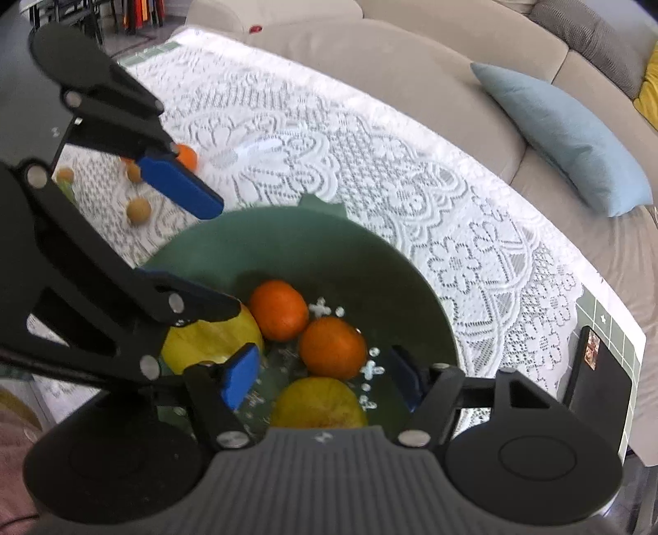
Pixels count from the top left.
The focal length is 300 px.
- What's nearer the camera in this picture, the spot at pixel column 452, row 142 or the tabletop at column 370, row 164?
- The tabletop at column 370, row 164 is the nearer one.
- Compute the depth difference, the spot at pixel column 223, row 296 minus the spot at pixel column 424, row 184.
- Close to -22.2 cm.
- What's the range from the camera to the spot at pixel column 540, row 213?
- 38.2 cm, roughly.
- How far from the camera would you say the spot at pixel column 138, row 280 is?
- Approximately 8.4 cm.
